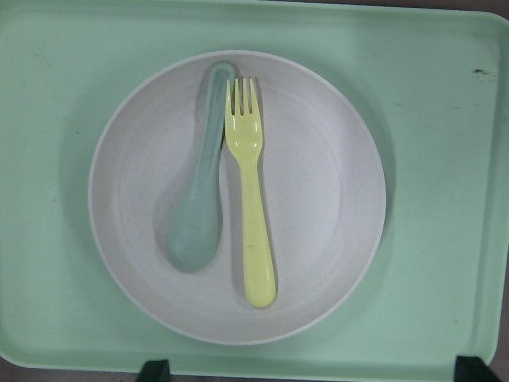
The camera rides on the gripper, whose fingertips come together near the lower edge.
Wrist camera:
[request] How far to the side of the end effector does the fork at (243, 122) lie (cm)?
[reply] left by 3.4 centimeters
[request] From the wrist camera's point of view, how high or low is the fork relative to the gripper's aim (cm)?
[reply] up by 9.4 centimeters
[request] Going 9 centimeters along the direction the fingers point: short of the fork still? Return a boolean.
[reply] true
